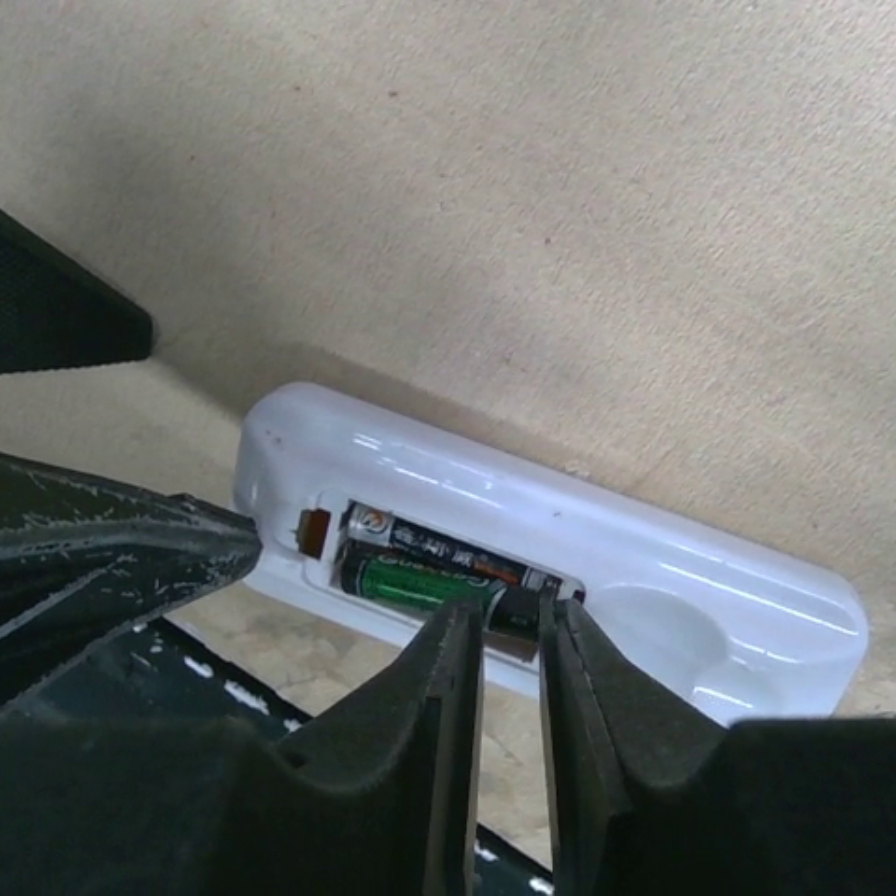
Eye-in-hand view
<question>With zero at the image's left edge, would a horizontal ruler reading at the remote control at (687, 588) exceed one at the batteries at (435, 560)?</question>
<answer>Yes.</answer>
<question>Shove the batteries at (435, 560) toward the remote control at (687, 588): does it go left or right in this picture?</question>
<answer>Right.</answer>
